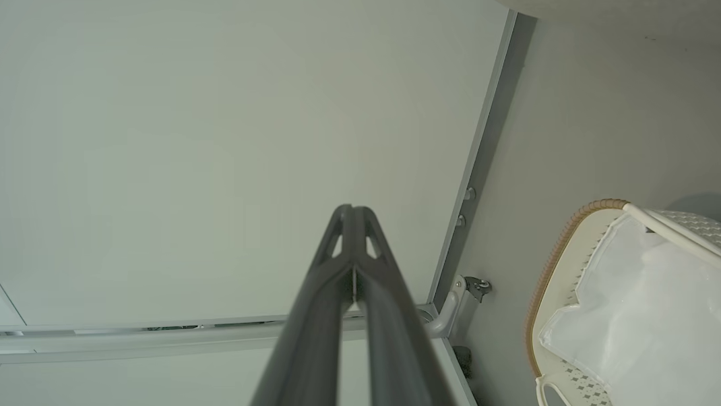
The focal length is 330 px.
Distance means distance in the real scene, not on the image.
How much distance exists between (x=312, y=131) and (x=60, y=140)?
1.620 feet

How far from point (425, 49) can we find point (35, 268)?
1018 mm

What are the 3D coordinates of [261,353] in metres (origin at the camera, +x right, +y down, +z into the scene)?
(-0.250, 0.381, 0.838)

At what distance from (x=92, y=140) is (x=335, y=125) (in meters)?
0.483

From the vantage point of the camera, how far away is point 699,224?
34.2 centimetres

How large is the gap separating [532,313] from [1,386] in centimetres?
110.1

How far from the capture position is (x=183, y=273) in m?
0.822

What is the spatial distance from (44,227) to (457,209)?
0.972 metres

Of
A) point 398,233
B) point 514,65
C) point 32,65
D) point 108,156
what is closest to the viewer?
point 32,65

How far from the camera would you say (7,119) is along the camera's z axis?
0.553 m

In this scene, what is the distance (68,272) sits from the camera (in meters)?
0.759

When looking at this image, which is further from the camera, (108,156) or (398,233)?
(398,233)

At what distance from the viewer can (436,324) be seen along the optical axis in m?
0.925

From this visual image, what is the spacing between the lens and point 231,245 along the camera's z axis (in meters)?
0.806

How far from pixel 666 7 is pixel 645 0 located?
12 mm

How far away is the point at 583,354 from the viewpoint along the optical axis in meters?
0.480

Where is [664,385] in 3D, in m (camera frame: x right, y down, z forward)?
(0.354, 0.213, 0.395)

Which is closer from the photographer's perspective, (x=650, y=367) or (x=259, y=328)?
(x=650, y=367)

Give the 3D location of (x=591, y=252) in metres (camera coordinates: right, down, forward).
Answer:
(0.299, 0.064, 0.441)

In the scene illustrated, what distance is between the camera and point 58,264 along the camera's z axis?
2.426ft

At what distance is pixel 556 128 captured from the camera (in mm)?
628

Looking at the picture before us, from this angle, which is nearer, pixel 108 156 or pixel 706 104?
pixel 706 104

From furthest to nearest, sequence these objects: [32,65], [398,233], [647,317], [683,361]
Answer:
[398,233], [32,65], [647,317], [683,361]
